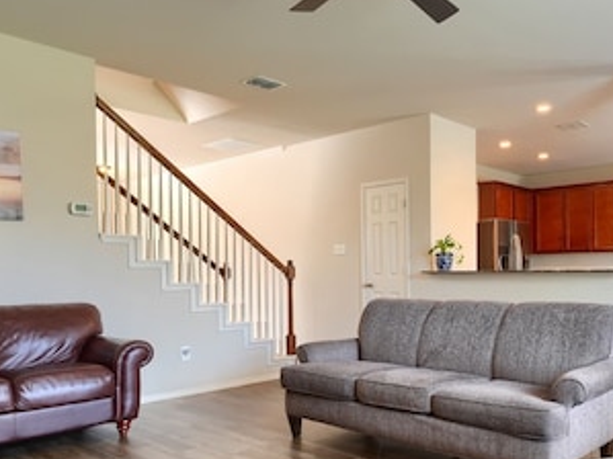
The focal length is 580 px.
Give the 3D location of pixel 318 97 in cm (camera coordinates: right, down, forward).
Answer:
(19, -127, 601)

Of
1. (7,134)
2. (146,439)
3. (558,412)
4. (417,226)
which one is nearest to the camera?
(558,412)

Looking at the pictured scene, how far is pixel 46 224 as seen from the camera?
5.13 m

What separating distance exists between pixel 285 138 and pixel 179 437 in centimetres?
462

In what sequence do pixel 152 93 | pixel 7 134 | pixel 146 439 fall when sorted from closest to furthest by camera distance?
pixel 146 439 → pixel 7 134 → pixel 152 93

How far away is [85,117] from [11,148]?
0.61 m

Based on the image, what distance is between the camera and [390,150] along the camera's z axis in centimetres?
685

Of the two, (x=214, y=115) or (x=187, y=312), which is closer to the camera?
(x=187, y=312)

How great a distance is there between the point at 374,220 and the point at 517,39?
10.0 feet

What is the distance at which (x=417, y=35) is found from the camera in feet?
14.2

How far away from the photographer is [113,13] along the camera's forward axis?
175 inches

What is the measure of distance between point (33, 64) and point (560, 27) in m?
3.95

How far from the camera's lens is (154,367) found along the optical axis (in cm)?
550

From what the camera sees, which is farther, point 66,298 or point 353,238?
point 353,238

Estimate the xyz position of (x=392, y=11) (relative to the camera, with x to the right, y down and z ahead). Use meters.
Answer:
(0.60, -1.41, 3.96)

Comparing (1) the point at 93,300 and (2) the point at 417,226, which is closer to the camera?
(1) the point at 93,300

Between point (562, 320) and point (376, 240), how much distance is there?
12.7 feet

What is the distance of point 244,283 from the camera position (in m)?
6.65

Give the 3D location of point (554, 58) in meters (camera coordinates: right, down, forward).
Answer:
(2.02, -1.39, 4.57)

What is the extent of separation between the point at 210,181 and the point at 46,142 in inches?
179

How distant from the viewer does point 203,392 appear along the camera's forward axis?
18.6 ft

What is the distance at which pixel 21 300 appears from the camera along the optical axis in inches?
196

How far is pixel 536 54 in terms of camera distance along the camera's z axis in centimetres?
451
